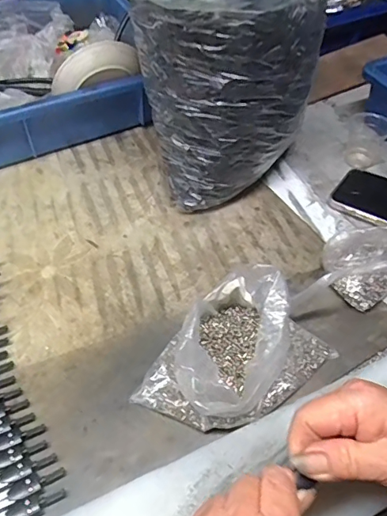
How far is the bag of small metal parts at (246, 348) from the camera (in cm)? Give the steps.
Opposite edges: (130, 402), (281, 271)
Physical span: about 16.4 cm
Apparent span = sqrt((281 - 130)^2 + (402 - 271)^2) = 200 px
Focal length: about 470 px
Distance from the camera = focal length * physical span / apparent span = 470 * 16.4 / 200 = 38.5 cm
